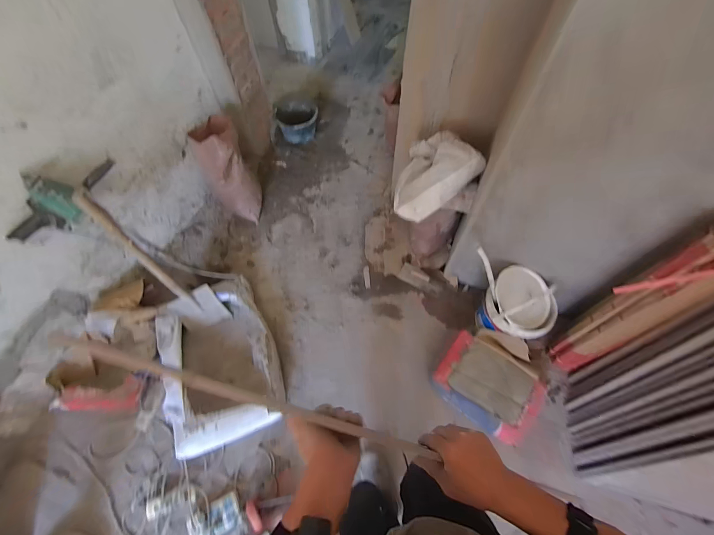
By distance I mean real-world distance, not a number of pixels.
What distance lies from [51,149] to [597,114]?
162.6 cm

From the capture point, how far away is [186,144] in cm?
146.5

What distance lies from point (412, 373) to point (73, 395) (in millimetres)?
1349

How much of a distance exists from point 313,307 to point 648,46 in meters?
1.33

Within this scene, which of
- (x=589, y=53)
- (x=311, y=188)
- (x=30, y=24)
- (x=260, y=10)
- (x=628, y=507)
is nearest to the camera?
(x=589, y=53)

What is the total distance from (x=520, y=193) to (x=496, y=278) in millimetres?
346

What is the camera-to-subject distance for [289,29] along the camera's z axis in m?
2.13

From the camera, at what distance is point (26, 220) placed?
3.320 feet

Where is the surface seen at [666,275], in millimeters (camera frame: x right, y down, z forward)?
(864, 23, 864)

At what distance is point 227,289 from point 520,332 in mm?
1224

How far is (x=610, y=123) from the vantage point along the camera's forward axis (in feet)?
2.46

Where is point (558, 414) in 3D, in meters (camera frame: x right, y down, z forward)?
(0.800, 0.583, 1.230)

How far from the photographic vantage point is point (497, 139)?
109.1 cm

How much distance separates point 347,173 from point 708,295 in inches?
61.47

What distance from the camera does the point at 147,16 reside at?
1196mm

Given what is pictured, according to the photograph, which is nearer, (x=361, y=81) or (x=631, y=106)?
(x=631, y=106)

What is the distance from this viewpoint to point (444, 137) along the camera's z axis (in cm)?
117.4

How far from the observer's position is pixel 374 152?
74.53 inches

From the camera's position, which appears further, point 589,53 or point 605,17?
point 589,53

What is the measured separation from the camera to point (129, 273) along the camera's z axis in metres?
1.41

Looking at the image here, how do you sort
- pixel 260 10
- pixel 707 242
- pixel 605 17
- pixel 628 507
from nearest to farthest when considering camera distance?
pixel 605 17, pixel 707 242, pixel 628 507, pixel 260 10

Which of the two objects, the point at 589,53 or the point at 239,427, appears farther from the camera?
the point at 239,427

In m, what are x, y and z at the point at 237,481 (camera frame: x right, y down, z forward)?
(-0.436, 0.782, 1.130)
